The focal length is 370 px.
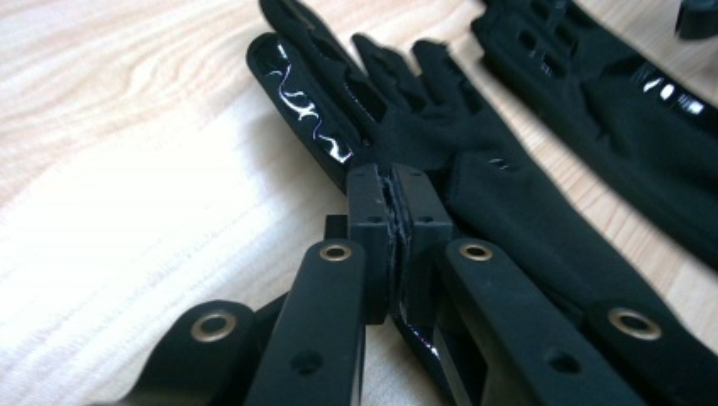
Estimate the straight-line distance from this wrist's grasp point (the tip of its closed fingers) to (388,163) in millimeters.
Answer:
28

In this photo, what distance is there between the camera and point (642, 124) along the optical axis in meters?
0.178

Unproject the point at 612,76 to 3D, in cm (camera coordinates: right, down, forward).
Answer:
(13.5, -6.8, 19.5)

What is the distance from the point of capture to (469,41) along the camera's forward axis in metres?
0.195

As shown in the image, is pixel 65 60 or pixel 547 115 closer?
pixel 65 60

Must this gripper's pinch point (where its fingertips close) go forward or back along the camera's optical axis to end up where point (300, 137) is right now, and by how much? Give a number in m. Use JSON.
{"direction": "forward", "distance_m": 0.019}

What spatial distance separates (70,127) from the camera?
4.90 inches

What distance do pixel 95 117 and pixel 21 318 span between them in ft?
0.224

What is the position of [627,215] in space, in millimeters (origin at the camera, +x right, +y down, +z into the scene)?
(120, 6, 163)

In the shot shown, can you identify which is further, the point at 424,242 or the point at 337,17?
the point at 337,17

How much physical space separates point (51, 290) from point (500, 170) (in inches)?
6.14

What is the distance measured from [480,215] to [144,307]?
0.368 feet

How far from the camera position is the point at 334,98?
0.139 metres

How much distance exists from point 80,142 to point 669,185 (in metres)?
0.242

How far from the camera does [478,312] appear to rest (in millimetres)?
60

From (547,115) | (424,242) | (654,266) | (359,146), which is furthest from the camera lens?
(547,115)

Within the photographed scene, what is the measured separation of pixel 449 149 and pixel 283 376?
0.121 meters

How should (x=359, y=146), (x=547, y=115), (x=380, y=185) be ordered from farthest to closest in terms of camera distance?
(x=547, y=115), (x=359, y=146), (x=380, y=185)

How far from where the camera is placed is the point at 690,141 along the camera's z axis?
177mm

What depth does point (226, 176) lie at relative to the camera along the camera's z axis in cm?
12.9

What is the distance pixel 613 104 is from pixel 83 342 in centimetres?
23.4

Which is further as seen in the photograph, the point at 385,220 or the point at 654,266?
the point at 654,266

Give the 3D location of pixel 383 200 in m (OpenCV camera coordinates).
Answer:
(0.006, -0.001, 0.095)

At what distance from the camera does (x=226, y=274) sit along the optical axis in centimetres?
11.5

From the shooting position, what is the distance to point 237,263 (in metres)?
0.117

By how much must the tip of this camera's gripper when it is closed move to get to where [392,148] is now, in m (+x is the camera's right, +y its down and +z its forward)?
(0.007, -0.016, 0.029)

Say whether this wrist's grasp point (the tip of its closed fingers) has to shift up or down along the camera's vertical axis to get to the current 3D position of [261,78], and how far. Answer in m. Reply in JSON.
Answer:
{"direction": "up", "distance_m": 0.040}
